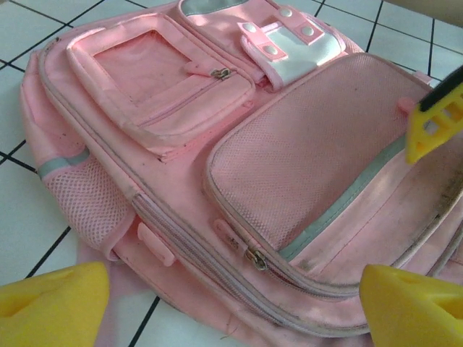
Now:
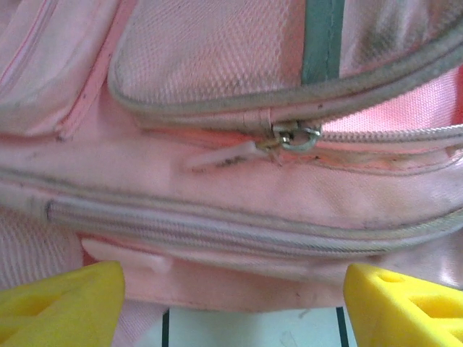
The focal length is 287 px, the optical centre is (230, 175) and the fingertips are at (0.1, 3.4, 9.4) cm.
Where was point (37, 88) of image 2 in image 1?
[169, 133]
